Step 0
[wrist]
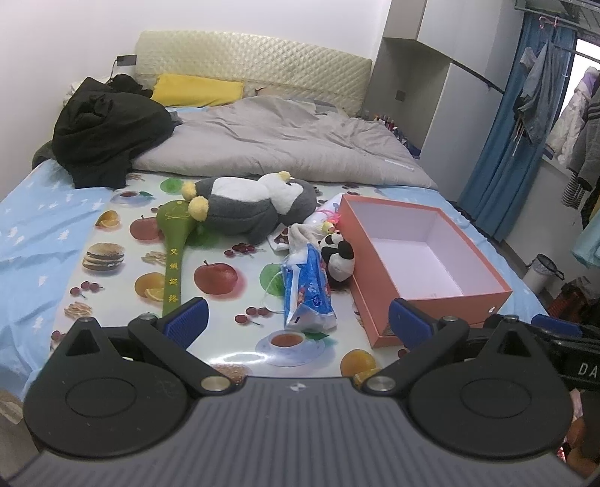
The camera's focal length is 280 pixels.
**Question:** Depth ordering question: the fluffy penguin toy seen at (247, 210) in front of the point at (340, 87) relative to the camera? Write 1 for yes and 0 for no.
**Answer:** 1

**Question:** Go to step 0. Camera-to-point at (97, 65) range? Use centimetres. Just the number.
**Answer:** 147.1

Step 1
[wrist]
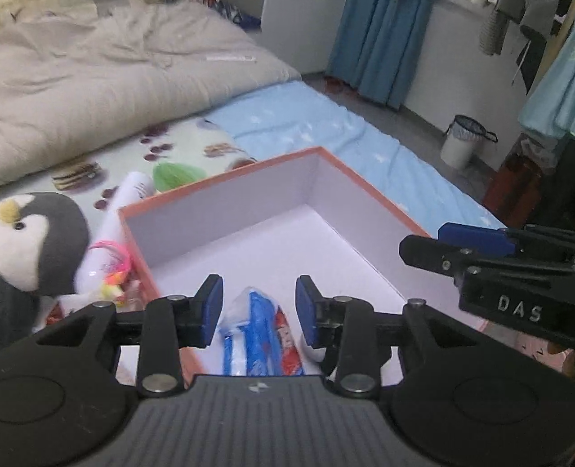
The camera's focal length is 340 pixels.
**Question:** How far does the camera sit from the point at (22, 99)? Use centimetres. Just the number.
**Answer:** 50.6

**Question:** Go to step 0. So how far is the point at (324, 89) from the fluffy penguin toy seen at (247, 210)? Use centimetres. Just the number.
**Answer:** 179.2

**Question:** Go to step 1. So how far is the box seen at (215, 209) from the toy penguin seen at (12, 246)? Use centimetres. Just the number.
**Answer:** 26.6

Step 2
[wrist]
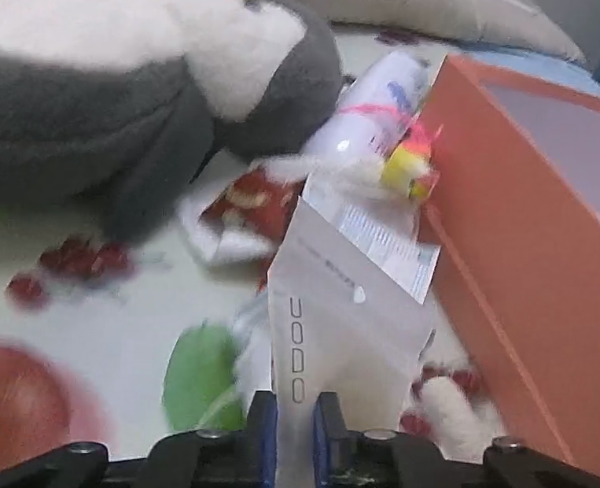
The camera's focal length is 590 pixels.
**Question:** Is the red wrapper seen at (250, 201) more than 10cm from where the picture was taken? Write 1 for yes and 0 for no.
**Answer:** 1

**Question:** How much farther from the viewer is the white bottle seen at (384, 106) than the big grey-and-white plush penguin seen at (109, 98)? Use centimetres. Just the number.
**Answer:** 14.0

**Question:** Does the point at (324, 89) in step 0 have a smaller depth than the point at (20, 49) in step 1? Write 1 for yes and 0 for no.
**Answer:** 0

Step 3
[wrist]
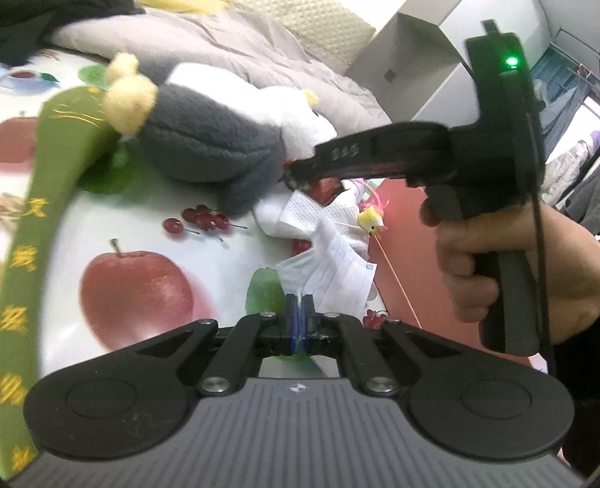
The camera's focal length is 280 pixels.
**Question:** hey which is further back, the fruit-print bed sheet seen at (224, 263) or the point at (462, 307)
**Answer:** fruit-print bed sheet seen at (224, 263)

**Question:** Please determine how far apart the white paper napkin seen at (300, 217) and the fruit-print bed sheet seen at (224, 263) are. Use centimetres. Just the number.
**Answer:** 11.3

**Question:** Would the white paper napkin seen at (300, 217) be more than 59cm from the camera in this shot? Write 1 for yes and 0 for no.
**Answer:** 0

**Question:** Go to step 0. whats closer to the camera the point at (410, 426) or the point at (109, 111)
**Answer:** point at (410, 426)

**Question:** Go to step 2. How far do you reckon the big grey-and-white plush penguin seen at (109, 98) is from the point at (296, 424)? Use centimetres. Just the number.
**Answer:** 19.5

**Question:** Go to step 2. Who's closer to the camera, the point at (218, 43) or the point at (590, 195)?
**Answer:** point at (218, 43)

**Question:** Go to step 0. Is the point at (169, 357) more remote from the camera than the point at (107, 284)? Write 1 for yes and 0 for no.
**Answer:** 0

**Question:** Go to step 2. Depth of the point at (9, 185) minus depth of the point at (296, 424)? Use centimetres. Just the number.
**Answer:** 10.6

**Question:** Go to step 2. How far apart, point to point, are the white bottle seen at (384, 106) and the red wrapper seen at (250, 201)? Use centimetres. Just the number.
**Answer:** 14.2

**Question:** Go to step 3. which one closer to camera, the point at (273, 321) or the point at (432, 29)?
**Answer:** point at (273, 321)

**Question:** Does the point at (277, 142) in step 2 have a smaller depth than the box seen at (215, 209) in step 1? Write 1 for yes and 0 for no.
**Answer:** 1

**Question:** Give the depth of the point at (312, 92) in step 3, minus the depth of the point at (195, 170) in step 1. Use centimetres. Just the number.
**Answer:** -24.4

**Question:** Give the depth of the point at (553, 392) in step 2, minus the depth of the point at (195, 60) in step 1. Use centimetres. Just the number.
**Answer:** -54.4

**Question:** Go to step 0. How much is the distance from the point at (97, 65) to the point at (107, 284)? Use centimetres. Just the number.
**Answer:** 215.3

